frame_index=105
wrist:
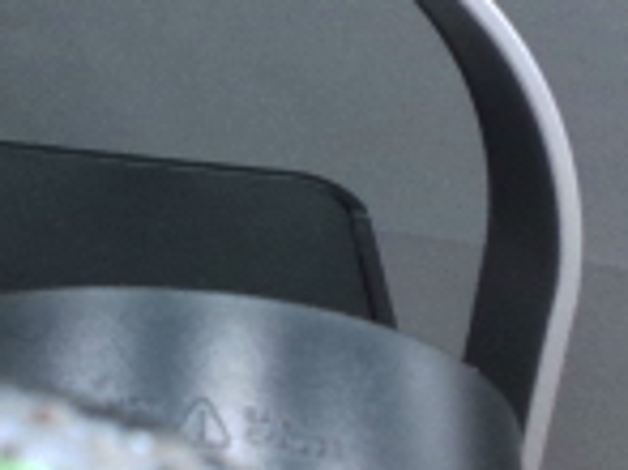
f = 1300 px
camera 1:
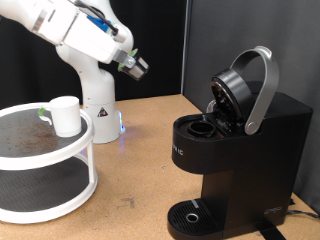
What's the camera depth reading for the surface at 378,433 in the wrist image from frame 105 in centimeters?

15 centimeters.

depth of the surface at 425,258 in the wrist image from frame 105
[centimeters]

55 centimeters.

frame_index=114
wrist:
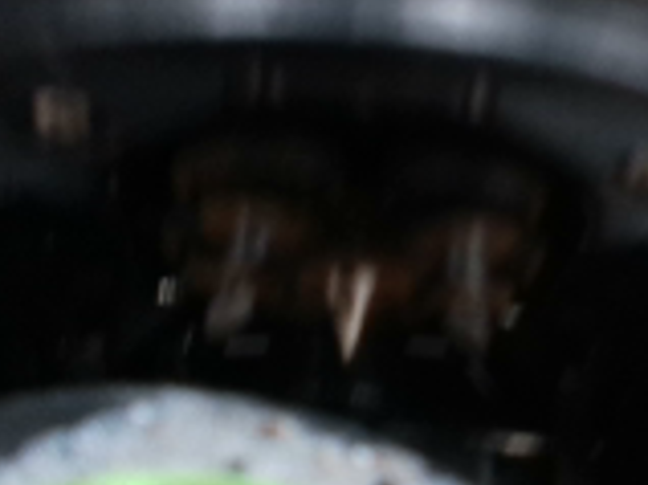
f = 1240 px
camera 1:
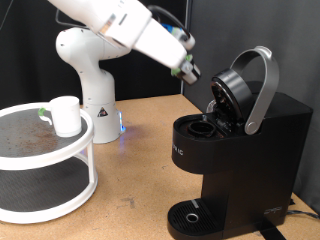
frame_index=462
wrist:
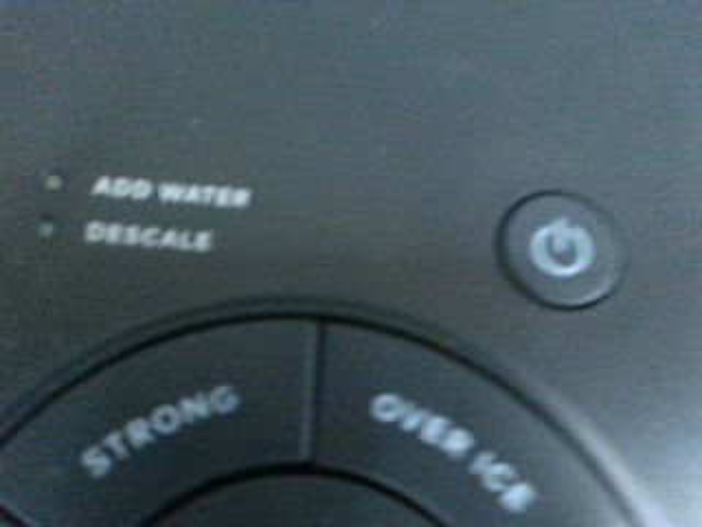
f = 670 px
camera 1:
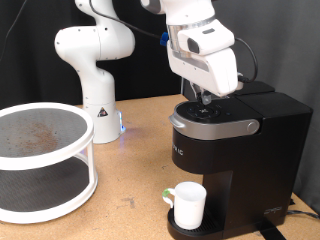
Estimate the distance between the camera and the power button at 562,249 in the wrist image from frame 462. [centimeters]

7 centimeters.

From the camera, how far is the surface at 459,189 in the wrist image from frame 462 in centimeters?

7 centimeters.

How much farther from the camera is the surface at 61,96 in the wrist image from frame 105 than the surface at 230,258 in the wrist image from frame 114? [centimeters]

36 centimeters.

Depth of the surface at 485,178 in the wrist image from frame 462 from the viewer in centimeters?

7 centimeters.

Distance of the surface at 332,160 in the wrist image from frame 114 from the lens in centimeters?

10 centimeters.

